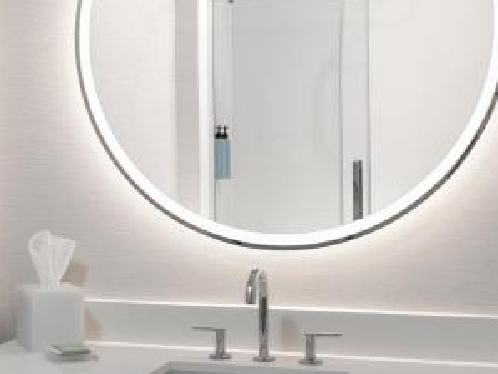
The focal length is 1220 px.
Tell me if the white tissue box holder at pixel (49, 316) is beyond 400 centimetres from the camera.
No

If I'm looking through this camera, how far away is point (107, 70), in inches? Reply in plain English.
From where the picture was taken, point (107, 70) is about 99.1 inches away.

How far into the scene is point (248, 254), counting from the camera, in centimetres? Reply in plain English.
From the viewpoint of this photo, point (248, 254) is 244.4 centimetres away.

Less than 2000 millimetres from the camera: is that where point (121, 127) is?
No

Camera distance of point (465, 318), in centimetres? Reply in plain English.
In camera coordinates, point (465, 318) has a depth of 231.8 centimetres.

